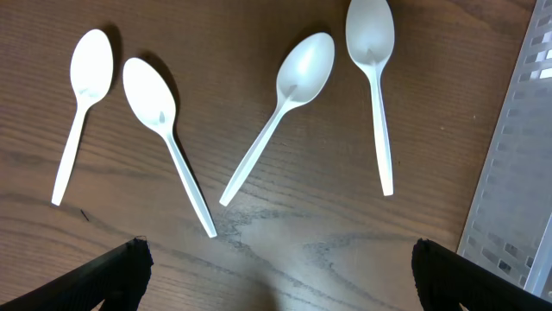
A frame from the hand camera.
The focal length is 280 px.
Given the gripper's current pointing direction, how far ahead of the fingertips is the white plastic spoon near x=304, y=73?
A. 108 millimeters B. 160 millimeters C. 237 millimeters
B
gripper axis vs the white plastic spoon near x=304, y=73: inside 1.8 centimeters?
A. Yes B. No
B
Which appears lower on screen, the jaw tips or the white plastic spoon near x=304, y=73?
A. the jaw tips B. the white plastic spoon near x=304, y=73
A
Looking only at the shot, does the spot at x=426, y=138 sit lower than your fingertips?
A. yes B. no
B
